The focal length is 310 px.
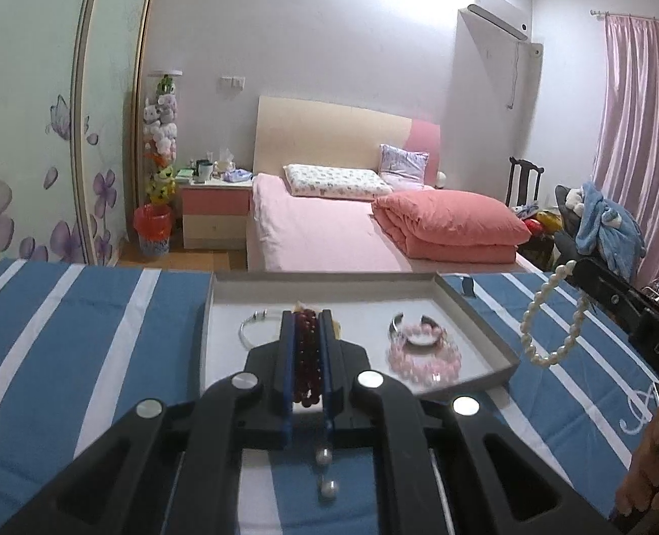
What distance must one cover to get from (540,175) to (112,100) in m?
3.37

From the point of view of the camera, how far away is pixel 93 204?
3.973 ft

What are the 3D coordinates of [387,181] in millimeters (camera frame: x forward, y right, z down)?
(2015, 399, -571)

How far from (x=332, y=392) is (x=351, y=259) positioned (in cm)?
111.6

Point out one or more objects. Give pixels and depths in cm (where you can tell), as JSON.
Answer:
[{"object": "shallow grey tray", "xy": [367, 321], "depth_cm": 37.1}, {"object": "pink bed", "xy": [333, 233], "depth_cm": 136.2}, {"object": "dark red bead bracelet", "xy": [308, 360]}, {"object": "silver bangle", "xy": [250, 329]}, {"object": "pink bead bracelet", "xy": [424, 360]}]

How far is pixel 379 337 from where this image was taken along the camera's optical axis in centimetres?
34.9

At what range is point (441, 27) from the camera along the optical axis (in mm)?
1816

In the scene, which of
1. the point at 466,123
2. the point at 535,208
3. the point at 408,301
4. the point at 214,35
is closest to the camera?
the point at 408,301

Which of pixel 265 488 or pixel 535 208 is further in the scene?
pixel 535 208

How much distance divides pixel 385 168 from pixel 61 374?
2189 mm

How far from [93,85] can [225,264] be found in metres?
1.28

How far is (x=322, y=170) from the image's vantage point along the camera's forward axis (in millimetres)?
1989

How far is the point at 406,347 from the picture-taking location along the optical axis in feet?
1.09

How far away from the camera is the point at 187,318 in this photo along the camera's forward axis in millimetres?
319

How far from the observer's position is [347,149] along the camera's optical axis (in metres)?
2.09

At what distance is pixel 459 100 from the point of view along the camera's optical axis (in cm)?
216.2

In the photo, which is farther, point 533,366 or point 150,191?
point 150,191

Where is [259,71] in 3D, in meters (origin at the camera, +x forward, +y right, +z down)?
(1.726, -0.444, -1.298)
